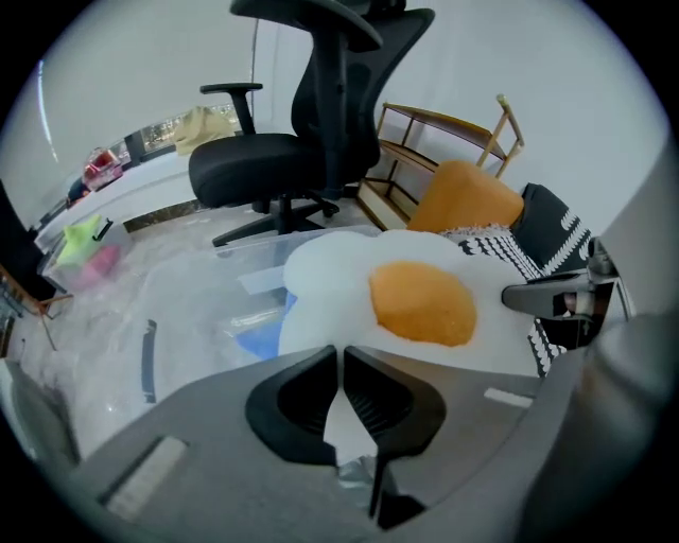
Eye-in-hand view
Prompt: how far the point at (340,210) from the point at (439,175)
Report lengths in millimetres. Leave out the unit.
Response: 800

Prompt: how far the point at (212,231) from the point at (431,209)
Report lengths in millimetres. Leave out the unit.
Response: 1039

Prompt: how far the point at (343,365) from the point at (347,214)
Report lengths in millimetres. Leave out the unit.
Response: 1009

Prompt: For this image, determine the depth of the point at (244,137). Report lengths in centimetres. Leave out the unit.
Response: 44.0

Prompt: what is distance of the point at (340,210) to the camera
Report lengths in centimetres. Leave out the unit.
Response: 102.9

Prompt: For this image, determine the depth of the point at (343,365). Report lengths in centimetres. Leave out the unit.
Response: 10.2

